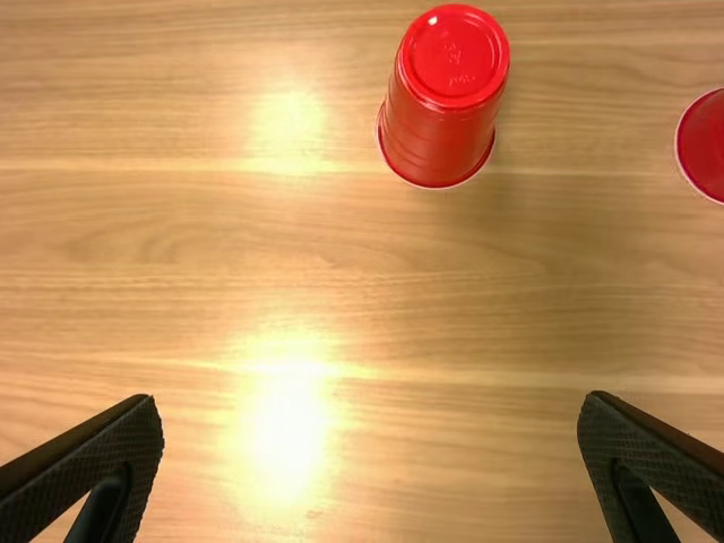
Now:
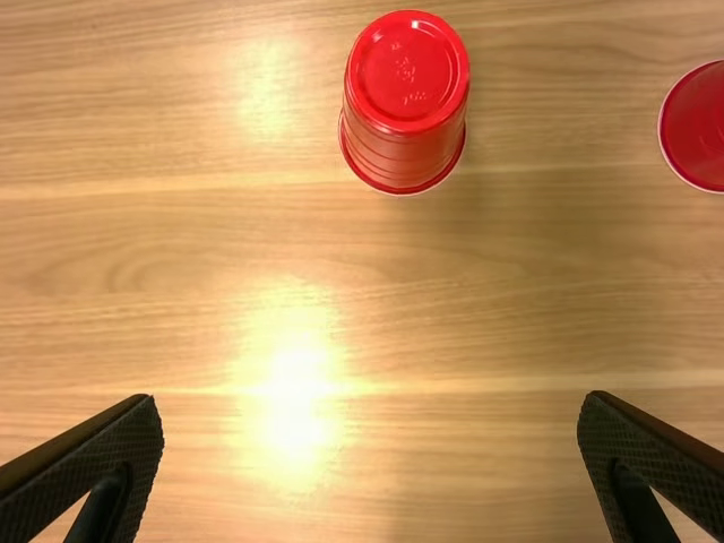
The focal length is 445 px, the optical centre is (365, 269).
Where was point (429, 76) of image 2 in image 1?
[473, 61]
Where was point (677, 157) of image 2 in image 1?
[693, 170]
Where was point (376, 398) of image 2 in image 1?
[393, 385]
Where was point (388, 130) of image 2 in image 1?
[434, 106]
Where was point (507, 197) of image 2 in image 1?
[531, 197]
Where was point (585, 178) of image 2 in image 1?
[605, 184]
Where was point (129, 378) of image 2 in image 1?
[151, 348]
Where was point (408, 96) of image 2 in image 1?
[454, 77]
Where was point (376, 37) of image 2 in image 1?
[428, 23]
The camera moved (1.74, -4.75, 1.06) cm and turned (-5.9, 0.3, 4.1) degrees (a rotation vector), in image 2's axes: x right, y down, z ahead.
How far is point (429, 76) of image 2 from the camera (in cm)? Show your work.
Match in image 1: (473, 61)
Lens distortion: small
Corrected for the turn = (473, 61) rotated by (5.9, -0.3, -4.1) degrees = (459, -5)
Shift in y = -5 − 76 = -81 px
Pixels from centre = -5 − 269 = -274 px
Depth = (focal length × move down − pixels from centre × move ahead) / shift = (445 × (-4.75) − (-274) × 1.06) / (-81) = (-2113.75 − (-290.44)) / (-81) = -1823.31 / (-81) = 22.5 cm
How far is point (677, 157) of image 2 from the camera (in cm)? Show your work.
Match in image 1: (693, 170)
Lens distortion: small
Corrected for the turn = (693, 170) rotated by (5.9, -0.3, -4.1) degrees = (690, 97)
Shift in y = 97 − 157 = -60 px
Pixels from centre = 97 − 269 = -172 px
Depth = (focal length × move down − pixels from centre × move ahead) / shift = (445 × (-4.75) − (-172) × 1.06) / (-60) = (-2113.75 − (-182.32)) / (-60) = -1931.43 / (-60) = 32.2 cm
